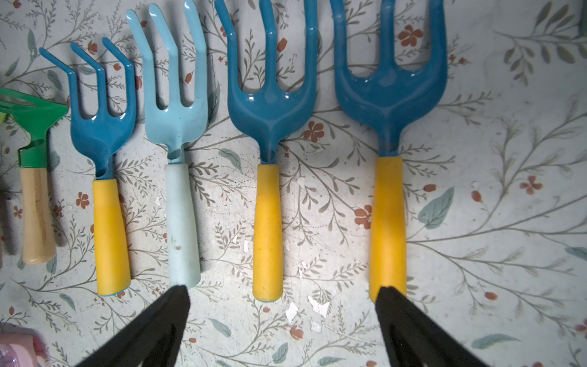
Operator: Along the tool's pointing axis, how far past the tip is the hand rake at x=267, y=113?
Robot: 0.108m
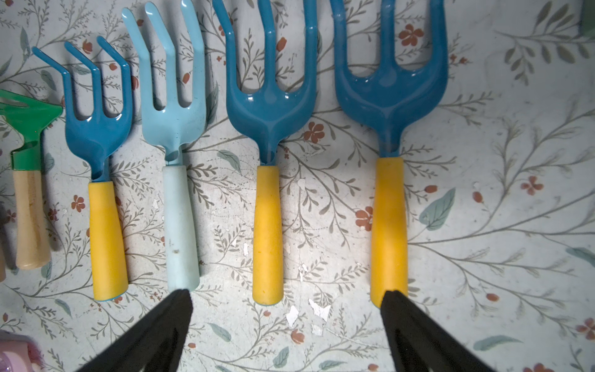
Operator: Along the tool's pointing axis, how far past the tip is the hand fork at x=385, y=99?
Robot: 0.095m
